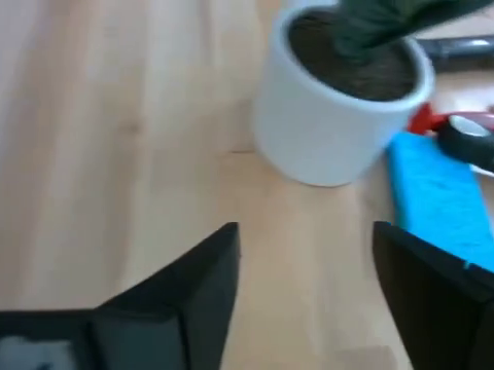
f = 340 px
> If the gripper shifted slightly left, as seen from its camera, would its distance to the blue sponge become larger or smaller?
larger
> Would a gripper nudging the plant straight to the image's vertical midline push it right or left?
left
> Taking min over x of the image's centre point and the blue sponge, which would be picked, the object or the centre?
the centre
